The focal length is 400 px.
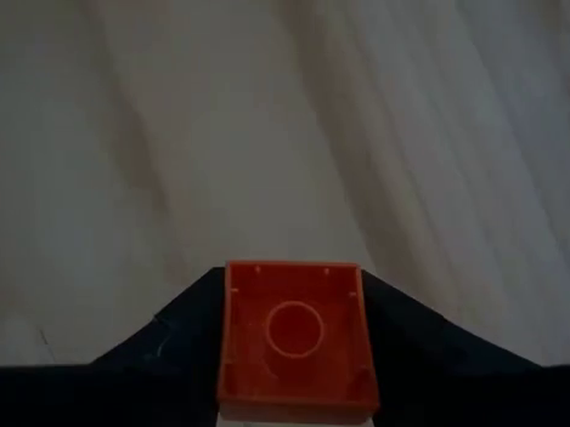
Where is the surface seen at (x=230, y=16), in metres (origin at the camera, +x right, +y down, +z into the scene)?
(-0.036, -0.130, 0.256)

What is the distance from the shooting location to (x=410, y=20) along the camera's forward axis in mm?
294

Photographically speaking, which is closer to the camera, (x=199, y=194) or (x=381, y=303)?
(x=381, y=303)

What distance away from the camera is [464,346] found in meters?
0.067

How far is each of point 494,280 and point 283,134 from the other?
17.9 cm

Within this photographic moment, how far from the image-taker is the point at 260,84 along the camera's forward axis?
256 millimetres

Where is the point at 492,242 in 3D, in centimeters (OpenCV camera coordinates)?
(14.6, 2.0, 29.0)

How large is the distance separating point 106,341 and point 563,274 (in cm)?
31.7

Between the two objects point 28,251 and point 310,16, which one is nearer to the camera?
point 28,251

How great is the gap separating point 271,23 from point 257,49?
2.2 cm

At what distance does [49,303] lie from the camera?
20.6 centimetres

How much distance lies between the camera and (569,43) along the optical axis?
334mm

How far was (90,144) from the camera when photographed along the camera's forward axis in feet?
0.728

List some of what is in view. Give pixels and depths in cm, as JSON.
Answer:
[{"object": "small red brick", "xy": [294, 335], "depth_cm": 8.1}]

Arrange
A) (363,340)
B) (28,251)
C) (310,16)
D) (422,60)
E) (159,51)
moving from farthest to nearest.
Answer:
(422,60) → (310,16) → (159,51) → (28,251) → (363,340)

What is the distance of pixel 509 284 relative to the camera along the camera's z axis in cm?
29.0

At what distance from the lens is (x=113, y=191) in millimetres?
222

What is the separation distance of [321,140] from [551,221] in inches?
7.32
